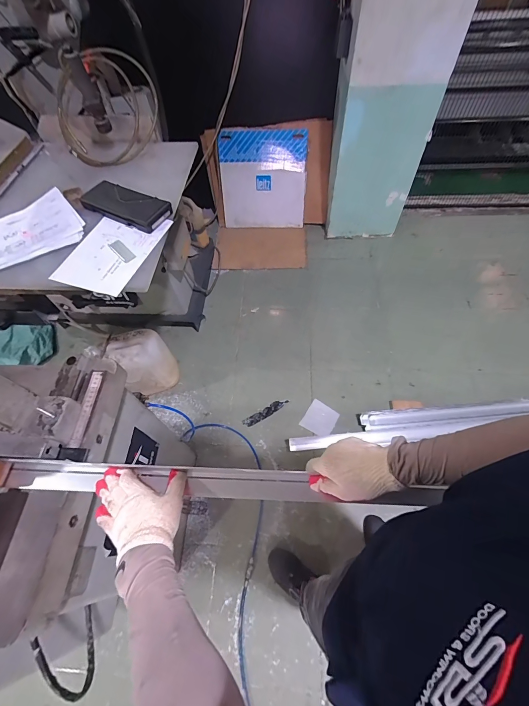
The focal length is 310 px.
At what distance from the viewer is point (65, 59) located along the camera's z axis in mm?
941

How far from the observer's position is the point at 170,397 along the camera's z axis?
1.670 meters

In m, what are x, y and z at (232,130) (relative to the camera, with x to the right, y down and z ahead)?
(-0.209, -1.434, 2.019)

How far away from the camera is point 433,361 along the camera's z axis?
1.742 meters

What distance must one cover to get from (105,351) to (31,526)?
912mm

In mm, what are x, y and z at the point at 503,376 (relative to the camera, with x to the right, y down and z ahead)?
(1294, 127, 1698)

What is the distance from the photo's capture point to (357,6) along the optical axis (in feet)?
4.719

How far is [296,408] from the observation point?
157.4cm

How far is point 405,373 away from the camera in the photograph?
5.503 feet

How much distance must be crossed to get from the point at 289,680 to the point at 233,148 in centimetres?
269.4

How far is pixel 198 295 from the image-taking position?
6.230 feet

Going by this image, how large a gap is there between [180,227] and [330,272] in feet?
3.183

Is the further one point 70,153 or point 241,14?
point 241,14

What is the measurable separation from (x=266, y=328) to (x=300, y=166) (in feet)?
3.815

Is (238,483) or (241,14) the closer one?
(238,483)

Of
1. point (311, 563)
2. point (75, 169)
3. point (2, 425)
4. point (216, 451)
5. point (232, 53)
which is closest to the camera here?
point (2, 425)

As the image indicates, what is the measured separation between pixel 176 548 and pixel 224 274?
5.148ft

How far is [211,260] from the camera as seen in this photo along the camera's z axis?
218.9 centimetres

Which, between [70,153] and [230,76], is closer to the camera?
[70,153]

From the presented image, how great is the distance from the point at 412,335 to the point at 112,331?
6.072 ft

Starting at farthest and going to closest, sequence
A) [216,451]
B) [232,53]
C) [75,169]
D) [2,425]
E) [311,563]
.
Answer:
[232,53], [216,451], [311,563], [75,169], [2,425]

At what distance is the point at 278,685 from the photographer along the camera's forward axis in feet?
3.567

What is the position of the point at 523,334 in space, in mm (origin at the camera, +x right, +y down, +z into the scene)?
(1504, -106, 1817)
